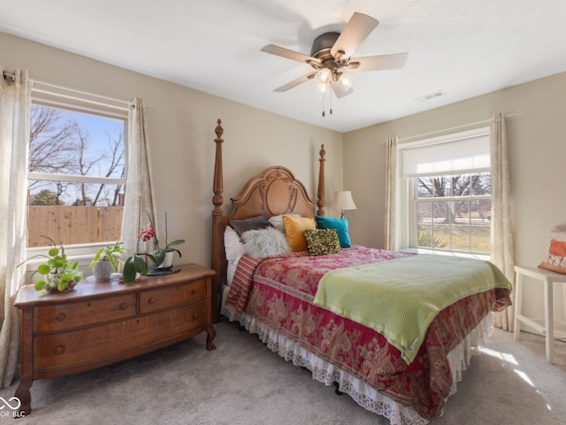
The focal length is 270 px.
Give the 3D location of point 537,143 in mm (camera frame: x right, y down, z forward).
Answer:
(2623, -706, 2637)

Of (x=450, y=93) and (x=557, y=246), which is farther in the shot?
(x=450, y=93)

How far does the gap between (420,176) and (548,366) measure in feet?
8.04

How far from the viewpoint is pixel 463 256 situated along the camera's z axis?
328cm

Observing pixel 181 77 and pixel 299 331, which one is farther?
pixel 181 77

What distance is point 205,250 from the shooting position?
122 inches

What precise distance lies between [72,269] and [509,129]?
4263 millimetres

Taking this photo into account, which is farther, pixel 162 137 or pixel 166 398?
pixel 162 137

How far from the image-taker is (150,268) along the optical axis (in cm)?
248

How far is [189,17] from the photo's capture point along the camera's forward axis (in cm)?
193

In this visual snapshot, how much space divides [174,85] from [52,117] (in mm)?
1110

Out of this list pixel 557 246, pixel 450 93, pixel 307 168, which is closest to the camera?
pixel 557 246

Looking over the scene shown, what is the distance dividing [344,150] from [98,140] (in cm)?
347

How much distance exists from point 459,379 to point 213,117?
10.9ft

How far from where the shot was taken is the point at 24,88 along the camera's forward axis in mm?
2113

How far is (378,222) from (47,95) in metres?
4.01

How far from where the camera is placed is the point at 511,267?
272 centimetres

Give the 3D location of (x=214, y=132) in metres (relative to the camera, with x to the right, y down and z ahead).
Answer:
(-0.79, -0.93, 3.20)

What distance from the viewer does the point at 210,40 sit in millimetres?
2182

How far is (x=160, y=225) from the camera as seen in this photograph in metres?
2.82

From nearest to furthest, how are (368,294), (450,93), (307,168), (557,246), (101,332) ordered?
(368,294) < (101,332) < (557,246) < (450,93) < (307,168)

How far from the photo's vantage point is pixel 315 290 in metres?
1.91

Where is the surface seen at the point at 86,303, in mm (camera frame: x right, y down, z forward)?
(-1283, 593, 1848)
